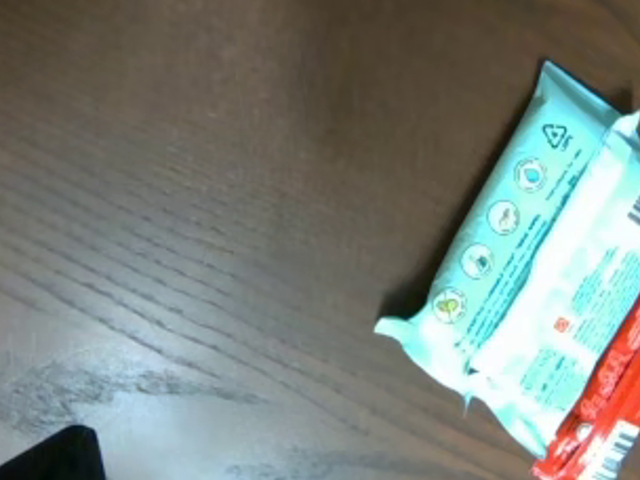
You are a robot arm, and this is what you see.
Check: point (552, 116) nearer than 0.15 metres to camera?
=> No
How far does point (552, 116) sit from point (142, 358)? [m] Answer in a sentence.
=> The straight-line distance between point (142, 358) and point (552, 116) is 0.181 metres.
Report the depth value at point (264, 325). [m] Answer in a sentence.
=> The distance between the camera and point (264, 325) comes out to 0.271 metres.
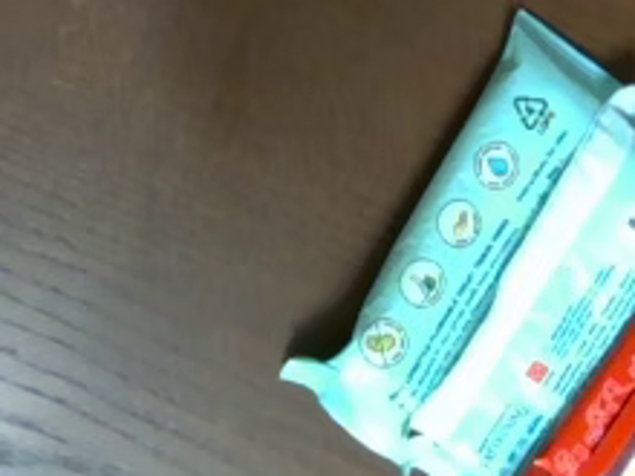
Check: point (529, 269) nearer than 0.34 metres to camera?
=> Yes
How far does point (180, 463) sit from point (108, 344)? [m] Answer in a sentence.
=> The straight-line distance between point (108, 344) and point (180, 463) is 0.041 metres.
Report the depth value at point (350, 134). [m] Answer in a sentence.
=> The distance between the camera and point (350, 134) comes out to 0.269 metres.
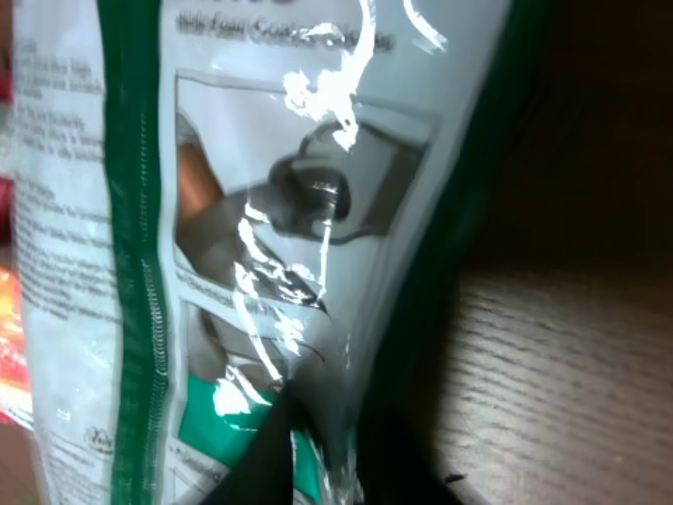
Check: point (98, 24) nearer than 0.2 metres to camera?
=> Yes
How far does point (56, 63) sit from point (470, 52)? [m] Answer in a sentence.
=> The straight-line distance between point (470, 52) and point (56, 63) is 0.098 metres.
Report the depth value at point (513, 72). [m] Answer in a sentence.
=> The distance between the camera and point (513, 72) comes out to 0.091 metres.
